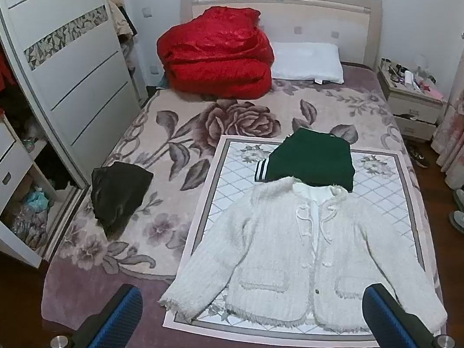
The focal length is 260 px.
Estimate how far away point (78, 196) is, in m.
1.651
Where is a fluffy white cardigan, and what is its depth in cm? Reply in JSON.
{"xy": [295, 256], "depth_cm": 88.7}
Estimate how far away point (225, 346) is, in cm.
70.4
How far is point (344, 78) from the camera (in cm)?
161.5
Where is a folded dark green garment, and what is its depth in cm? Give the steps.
Location: (311, 161)
Edge pixels: (271, 153), (352, 162)
Size in pixels = √((352 − 271)² + (162 − 153)²) = 81 px
Physical size ≈ 34.7 cm
Distance = focal length × physical size ÷ size in pixels = 260 × 34.7 ÷ 81 = 111.4 cm
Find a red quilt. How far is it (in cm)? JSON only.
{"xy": [220, 53], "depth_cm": 128.1}
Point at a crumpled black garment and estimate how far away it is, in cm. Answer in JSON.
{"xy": [120, 196], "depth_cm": 96.1}
